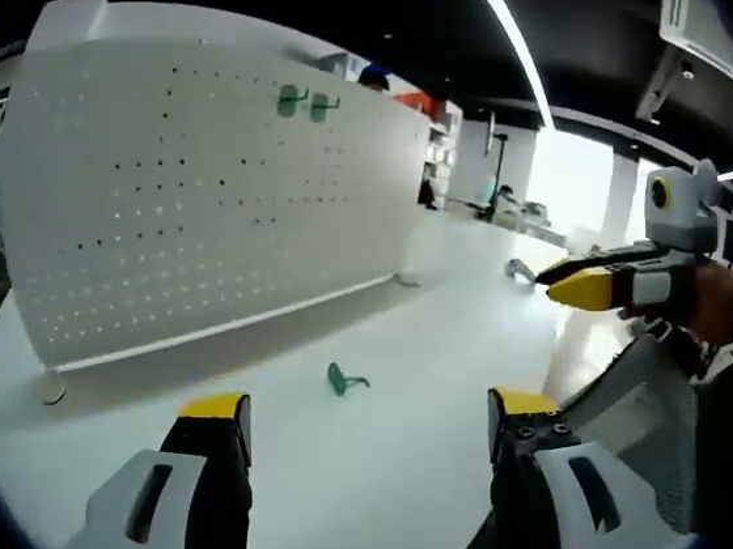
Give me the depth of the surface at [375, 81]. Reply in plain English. I'd say 150.5 centimeters.
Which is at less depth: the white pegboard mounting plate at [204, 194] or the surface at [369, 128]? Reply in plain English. The white pegboard mounting plate at [204, 194], I think.
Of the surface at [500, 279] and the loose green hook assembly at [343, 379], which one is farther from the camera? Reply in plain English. The surface at [500, 279], I'd say.
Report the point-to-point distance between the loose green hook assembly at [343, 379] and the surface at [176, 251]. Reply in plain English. Straight line: 24.4 centimeters.
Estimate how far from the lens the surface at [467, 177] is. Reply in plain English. About 471.6 centimeters from the camera.
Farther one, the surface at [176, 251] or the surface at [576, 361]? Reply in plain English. The surface at [576, 361], by depth.
